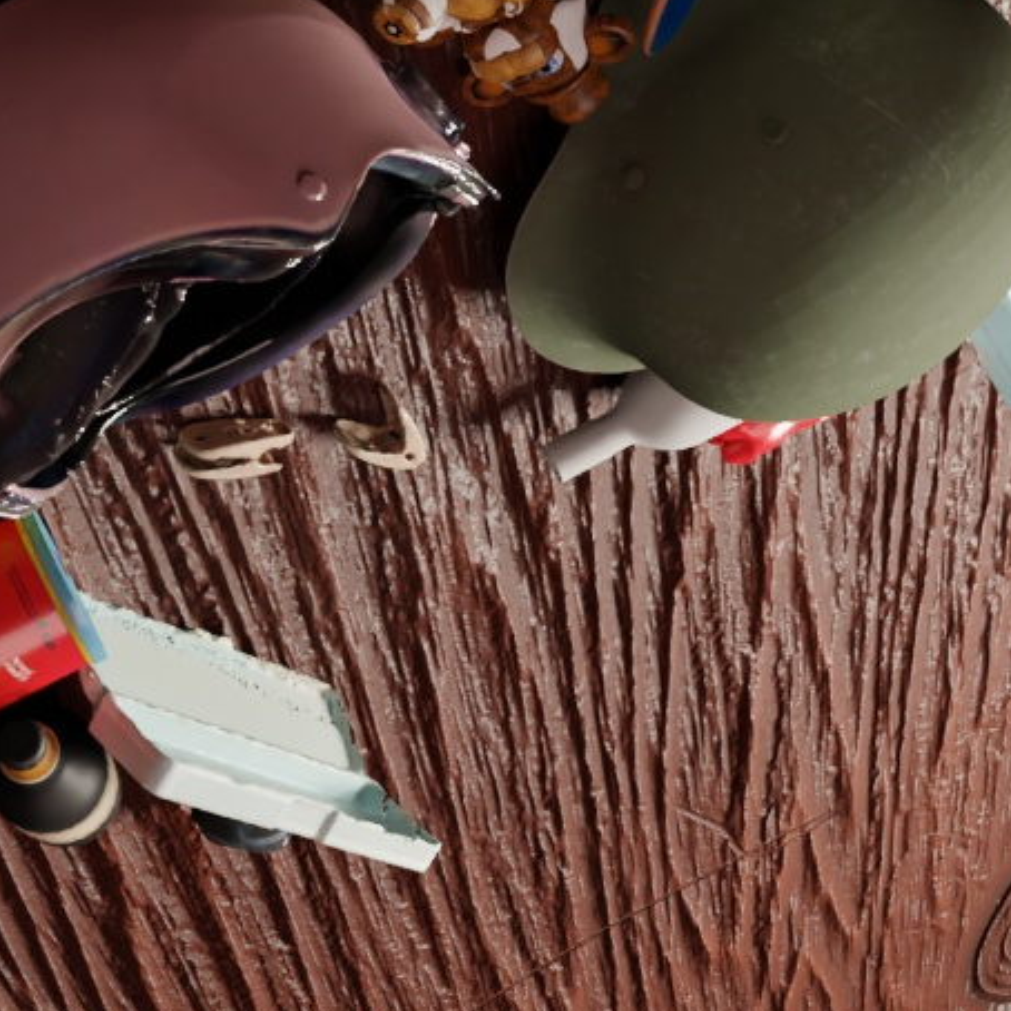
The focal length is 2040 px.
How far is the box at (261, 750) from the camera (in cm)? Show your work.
Edges: (95, 734), (433, 839)
Physical size ≈ 17.5 cm
Apparent size = √((433 - 95)² + (839 - 734)²) = 354 px
Depth = focal length · physical size / apparent size = 2040 · 17.5 / 354 = 100.8 cm
